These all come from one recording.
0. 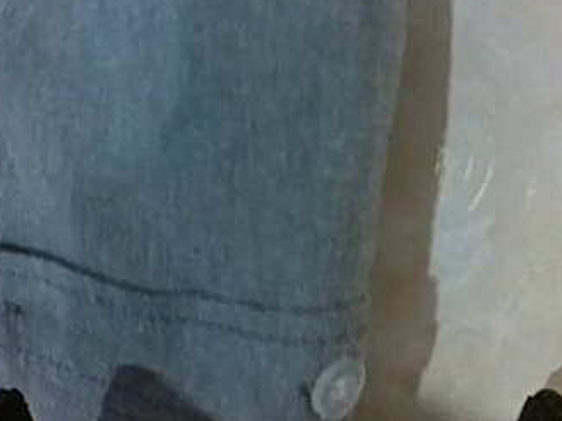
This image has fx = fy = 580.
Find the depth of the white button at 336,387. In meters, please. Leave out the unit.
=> 0.114
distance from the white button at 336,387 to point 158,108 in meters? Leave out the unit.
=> 0.073
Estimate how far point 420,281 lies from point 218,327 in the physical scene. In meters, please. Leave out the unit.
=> 0.044
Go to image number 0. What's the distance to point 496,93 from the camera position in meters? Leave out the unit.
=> 0.111
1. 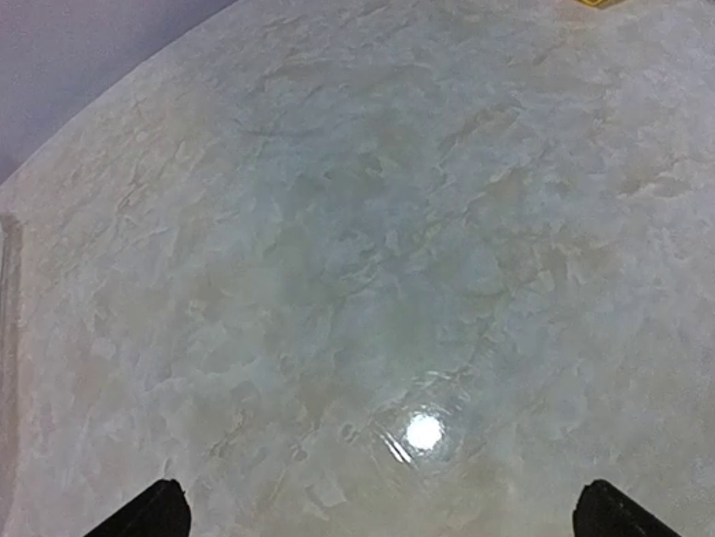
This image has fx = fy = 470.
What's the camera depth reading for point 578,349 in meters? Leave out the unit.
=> 0.212
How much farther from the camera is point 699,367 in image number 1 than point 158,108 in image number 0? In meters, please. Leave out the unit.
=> 0.057
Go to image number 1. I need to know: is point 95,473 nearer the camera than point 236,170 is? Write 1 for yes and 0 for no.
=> 1
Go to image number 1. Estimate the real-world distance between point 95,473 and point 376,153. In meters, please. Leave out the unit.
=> 0.279
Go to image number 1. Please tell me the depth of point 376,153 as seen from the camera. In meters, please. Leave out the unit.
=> 0.308
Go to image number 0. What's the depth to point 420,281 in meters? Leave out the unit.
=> 0.121
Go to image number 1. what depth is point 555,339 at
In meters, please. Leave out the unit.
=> 0.218
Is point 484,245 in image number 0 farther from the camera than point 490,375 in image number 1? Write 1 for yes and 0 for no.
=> 0
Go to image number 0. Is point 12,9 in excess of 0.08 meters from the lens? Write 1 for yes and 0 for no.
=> 1
